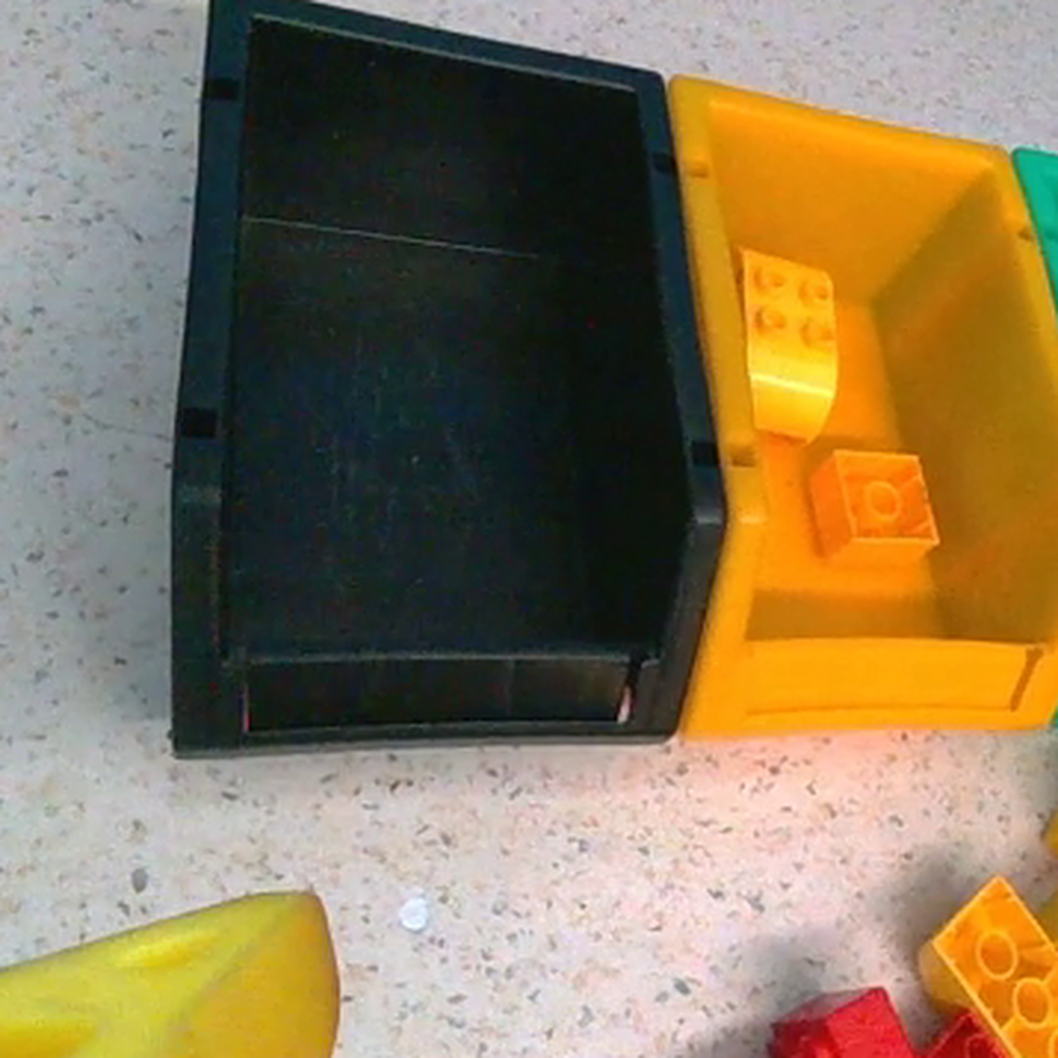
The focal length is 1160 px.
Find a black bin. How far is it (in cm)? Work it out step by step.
Location: (447, 524)
Opposite edges: (447, 33), (447, 737)
Apparent size = 737 − 33 = 704 px
Physical size ≈ 18.2 cm
Distance from the camera = focal length × physical size ÷ apparent size = 1160 × 18.2 ÷ 704 = 30.0 cm
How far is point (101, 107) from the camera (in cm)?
34.3
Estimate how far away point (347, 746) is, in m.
0.267
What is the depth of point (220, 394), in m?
0.237
